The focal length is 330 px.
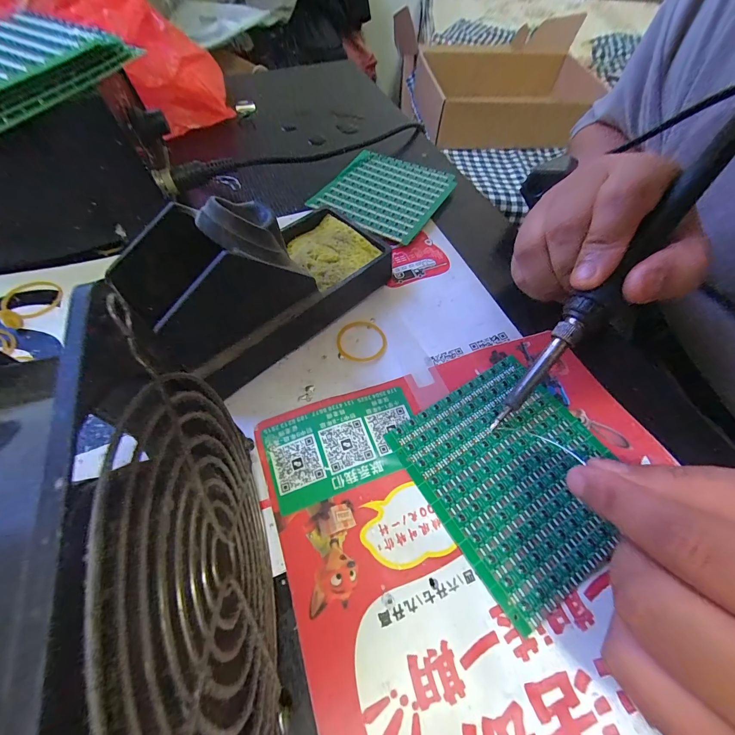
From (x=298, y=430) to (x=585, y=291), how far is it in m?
0.160

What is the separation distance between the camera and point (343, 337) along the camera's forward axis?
21.4 centimetres

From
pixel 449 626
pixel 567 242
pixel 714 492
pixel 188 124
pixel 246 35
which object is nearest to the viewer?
pixel 714 492

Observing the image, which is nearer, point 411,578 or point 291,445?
point 411,578

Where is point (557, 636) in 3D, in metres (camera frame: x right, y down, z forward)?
(0.077, 0.109, 0.134)

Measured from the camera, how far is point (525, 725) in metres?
0.122

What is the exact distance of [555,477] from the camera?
16.5 centimetres

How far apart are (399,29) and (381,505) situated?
116.8cm

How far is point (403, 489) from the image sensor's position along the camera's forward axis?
0.163 meters

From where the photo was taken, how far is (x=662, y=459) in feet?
0.555

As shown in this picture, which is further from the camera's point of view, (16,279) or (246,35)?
(246,35)

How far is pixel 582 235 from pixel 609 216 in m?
0.013

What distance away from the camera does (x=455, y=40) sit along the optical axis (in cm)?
98.0

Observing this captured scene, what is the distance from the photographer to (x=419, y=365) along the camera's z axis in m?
0.202

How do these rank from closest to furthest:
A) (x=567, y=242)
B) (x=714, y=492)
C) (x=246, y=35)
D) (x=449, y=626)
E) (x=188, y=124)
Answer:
(x=714, y=492), (x=449, y=626), (x=567, y=242), (x=188, y=124), (x=246, y=35)

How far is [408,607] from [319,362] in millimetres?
131

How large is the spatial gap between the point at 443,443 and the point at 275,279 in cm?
12.3

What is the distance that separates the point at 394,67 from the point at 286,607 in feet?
6.971

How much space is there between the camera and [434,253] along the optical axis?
255 millimetres

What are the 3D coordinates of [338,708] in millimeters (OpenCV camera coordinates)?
(-11, 125, 121)

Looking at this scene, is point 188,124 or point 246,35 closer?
point 188,124

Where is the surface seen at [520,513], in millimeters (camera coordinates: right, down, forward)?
(73, 70, 157)

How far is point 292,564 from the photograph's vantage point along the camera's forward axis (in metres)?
0.148
